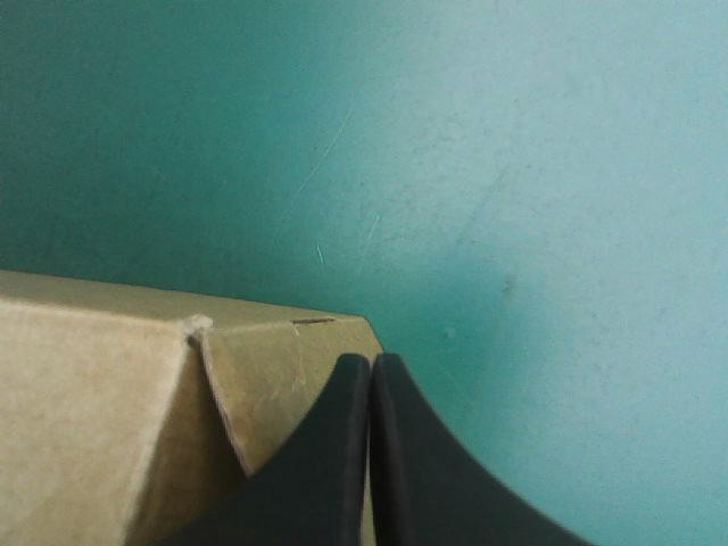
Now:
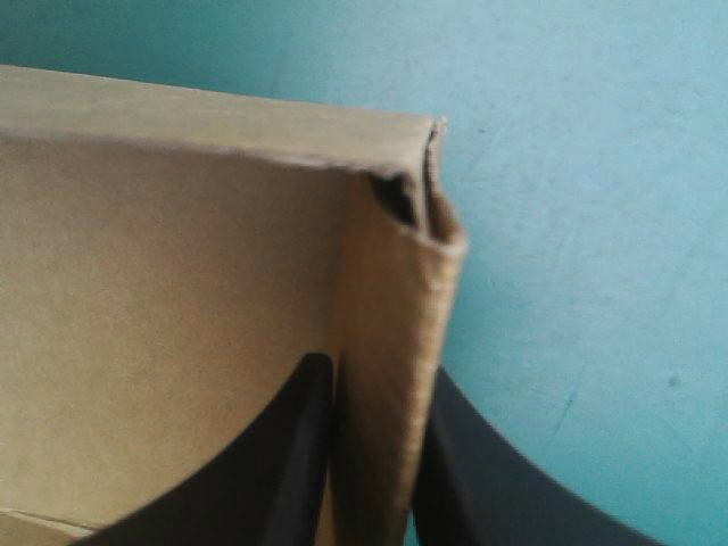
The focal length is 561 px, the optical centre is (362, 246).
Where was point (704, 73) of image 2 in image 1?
[469, 111]
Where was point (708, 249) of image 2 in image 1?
[470, 237]
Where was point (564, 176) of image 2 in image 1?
[372, 181]
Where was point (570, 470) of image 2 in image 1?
hidden
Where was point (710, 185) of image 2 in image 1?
[471, 191]
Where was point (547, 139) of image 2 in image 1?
[361, 154]
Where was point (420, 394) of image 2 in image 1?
moved
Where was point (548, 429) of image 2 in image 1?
hidden
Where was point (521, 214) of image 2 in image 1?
[342, 207]
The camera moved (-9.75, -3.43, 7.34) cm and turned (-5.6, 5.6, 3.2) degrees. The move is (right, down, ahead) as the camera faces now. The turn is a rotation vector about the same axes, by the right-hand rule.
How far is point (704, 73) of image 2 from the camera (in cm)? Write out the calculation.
In image 1: (469, 111)
Lens distortion: small
Corrected for the turn = (469, 111) rotated by (5.6, -5.6, -3.2) degrees = (406, 49)
Shift in x = 406 - 704 = -298 px
Pixels from centre = 406 - 362 = 44 px
Depth = (focal length * move right - pixels from centre * move ahead) / shift = (561 * (-9.75) - 44 * 7.34) / (-298) = (-5469.75 - 322.96) / (-298) = -5792.71 / (-298) = 19.4 cm
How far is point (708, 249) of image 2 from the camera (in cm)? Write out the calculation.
In image 1: (470, 237)
Lens distortion: small
Corrected for the turn = (470, 237) rotated by (5.6, -5.6, -3.2) degrees = (412, 178)
Shift in x = 412 - 708 = -296 px
Pixels from centre = 412 - 362 = 50 px
Depth = (focal length * move right - pixels from centre * move ahead) / shift = (561 * (-9.75) - 50 * 7.34) / (-296) = (-5469.75 - 367) / (-296) = -5836.75 / (-296) = 19.7 cm
